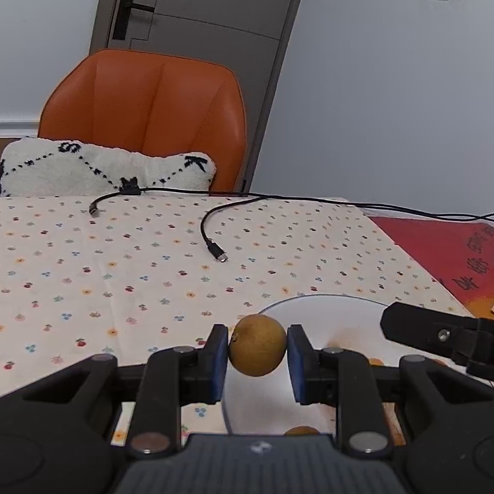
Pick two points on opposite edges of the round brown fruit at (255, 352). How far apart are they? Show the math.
Physical size ≈ 2.5 cm
Edges: (248, 375), (267, 316)
Size in pixels = √((267 − 248)² + (375 − 316)²) = 62 px
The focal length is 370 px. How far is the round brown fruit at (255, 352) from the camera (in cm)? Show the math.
Distance from the camera = focal length × physical size ÷ size in pixels = 370 × 2.5 ÷ 62 = 14.9 cm
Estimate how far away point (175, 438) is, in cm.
6.2
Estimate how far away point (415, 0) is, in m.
0.946
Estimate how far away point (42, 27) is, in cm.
112.0
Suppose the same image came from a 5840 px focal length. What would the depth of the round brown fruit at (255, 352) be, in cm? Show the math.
Distance from the camera = focal length × physical size ÷ size in pixels = 5840 × 2.5 ÷ 62 = 235.5 cm
